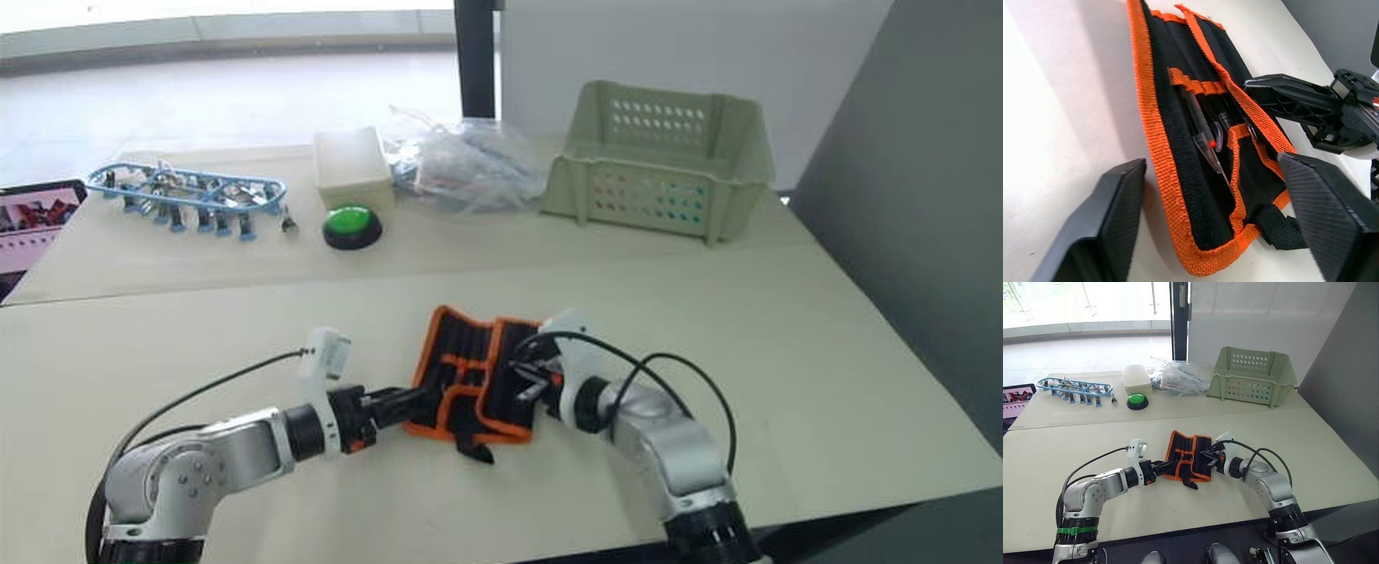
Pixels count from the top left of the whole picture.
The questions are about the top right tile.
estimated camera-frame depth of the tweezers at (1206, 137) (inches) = 5.5
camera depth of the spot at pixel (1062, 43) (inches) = 4.6
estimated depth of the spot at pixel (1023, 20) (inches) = 4.3
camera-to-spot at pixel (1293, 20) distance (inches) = 22.3
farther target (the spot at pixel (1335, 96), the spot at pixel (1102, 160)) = spot at pixel (1335, 96)
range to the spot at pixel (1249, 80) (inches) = 7.1
